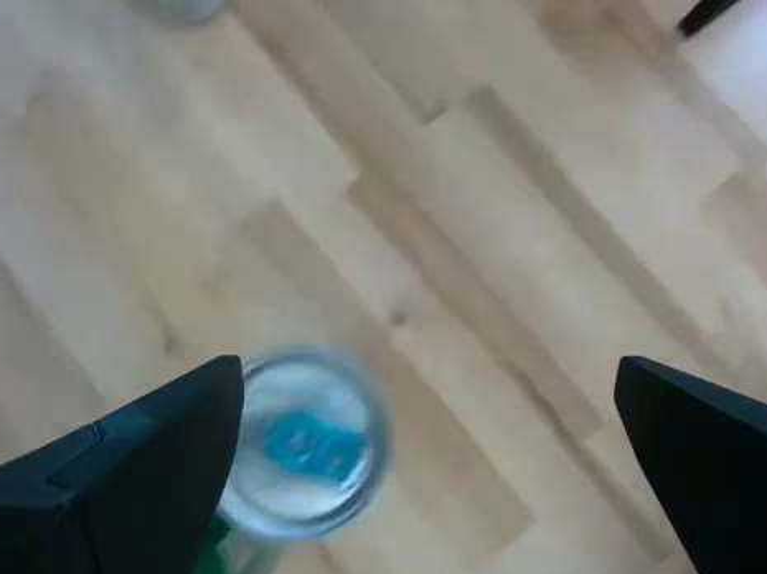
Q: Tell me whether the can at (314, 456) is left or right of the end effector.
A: Left.
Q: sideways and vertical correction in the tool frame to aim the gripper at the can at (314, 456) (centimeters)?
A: 5.2cm left / 11.9cm down.
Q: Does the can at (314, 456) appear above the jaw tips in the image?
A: No.
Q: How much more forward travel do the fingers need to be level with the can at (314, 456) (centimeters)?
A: Roughly 13.3cm.
